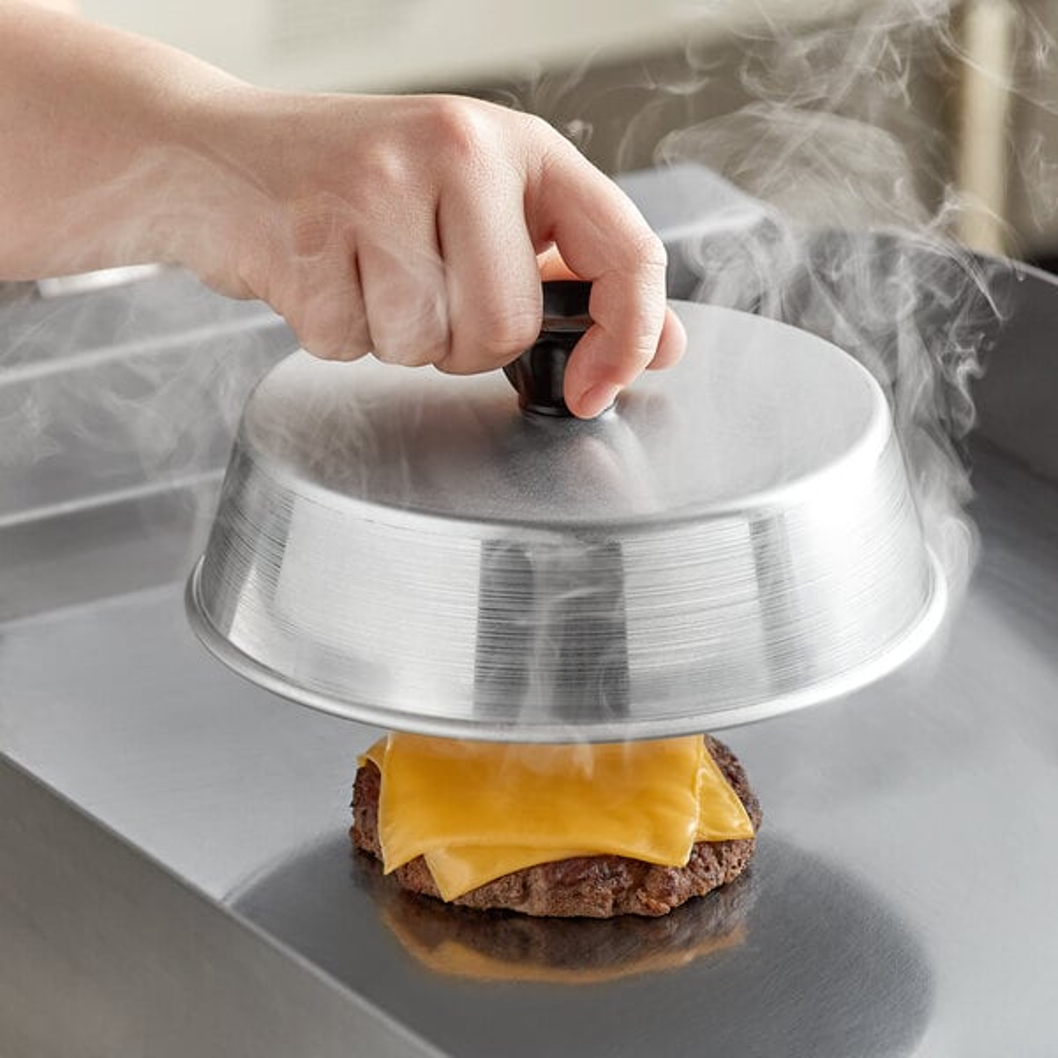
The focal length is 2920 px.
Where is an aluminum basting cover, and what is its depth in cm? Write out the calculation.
Pixel: (568, 542)
Edge pixels: (193, 573), (917, 526)
Span in pixels = sqrt((917 - 193)^2 + (573 - 526)^2) = 726 px
Real span ≈ 20.3 cm
Depth = focal length * real span / span in pixels = 2920 * 20.3 / 726 = 81.6 cm
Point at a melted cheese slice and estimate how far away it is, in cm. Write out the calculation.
Pixel: (545, 804)
Edge pixels: (379, 808), (739, 801)
Span in pixels = sqrt((739 - 379)^2 + (808 - 801)^2) = 360 px
Real span ≈ 10.5 cm
Depth = focal length * real span / span in pixels = 2920 * 10.5 / 360 = 85.2 cm
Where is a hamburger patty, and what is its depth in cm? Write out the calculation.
Pixel: (584, 870)
Edge pixels: (355, 845), (746, 863)
Span in pixels = sqrt((746 - 355)^2 + (863 - 845)^2) = 391 px
Real span ≈ 11.4 cm
Depth = focal length * real span / span in pixels = 2920 * 11.4 / 391 = 85.1 cm
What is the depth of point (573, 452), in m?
0.82
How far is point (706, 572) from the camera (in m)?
0.80
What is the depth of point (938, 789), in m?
0.91
